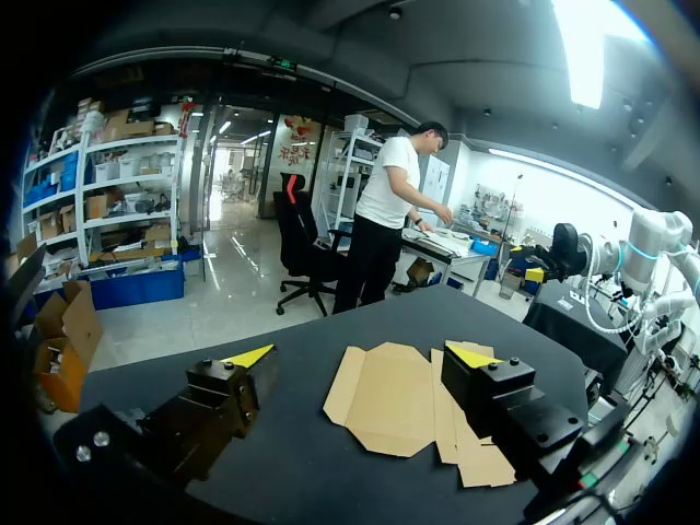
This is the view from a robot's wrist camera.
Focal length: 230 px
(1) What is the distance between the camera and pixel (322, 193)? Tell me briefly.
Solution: Pixel (322, 193) is at a depth of 316.7 cm.
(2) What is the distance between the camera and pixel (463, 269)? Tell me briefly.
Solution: Pixel (463, 269) is at a depth of 343.8 cm.
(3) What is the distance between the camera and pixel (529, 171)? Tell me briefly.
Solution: Pixel (529, 171) is at a depth of 338.5 cm.
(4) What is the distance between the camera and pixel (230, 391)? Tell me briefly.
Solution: Pixel (230, 391) is at a depth of 6.2 cm.
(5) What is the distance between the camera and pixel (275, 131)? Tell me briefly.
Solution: Pixel (275, 131) is at a depth of 239.6 cm.
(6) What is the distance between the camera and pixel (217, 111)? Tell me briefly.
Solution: Pixel (217, 111) is at a depth of 192.4 cm.
